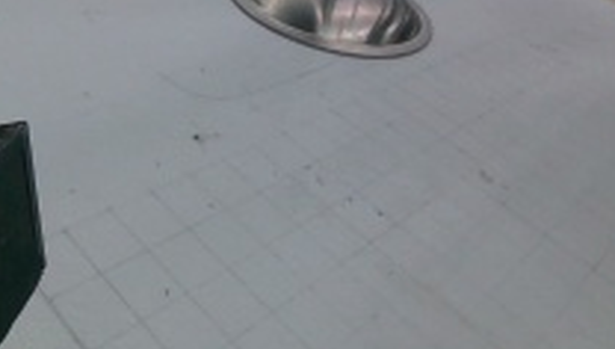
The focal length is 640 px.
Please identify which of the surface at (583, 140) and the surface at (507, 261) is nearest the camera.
the surface at (507, 261)
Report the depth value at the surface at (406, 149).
33.4cm
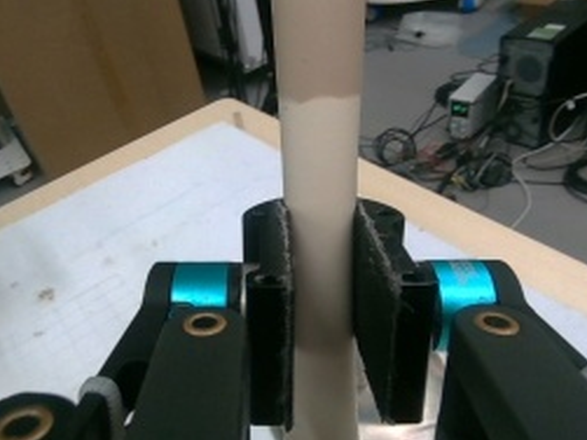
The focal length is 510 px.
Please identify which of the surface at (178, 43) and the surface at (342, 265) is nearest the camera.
the surface at (342, 265)
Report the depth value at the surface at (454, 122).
177.6cm
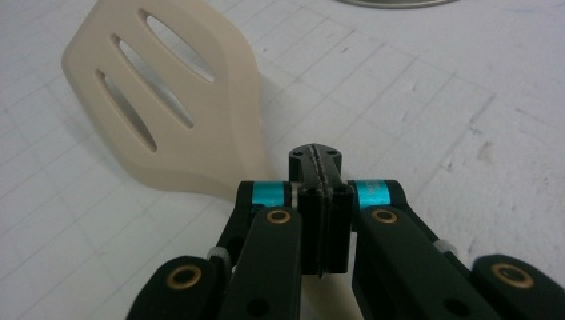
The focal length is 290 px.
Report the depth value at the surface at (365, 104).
13.5cm
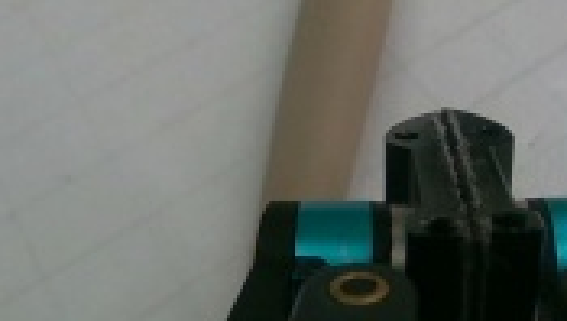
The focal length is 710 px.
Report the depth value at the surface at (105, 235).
16.1cm
